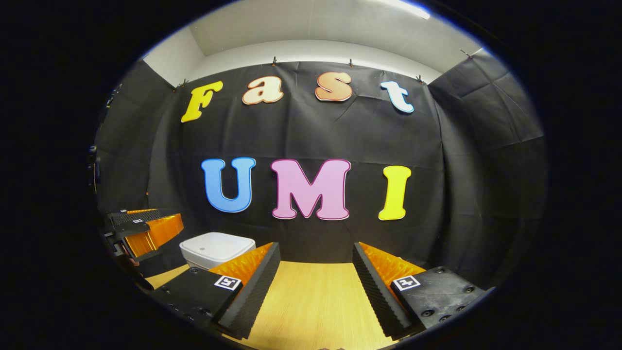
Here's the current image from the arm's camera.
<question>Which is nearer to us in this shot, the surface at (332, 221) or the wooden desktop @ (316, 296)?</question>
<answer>The wooden desktop @ (316, 296), it seems.</answer>
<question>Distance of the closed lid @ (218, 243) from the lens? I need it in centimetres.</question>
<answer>40 cm or so.</answer>
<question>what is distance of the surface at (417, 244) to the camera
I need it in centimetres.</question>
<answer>I'd say 72 cm.</answer>
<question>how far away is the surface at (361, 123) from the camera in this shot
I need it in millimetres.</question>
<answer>I'd estimate 705 mm.</answer>
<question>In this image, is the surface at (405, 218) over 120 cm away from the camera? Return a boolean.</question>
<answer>false</answer>
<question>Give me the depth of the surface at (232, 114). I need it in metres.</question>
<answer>Close to 0.67 m.</answer>
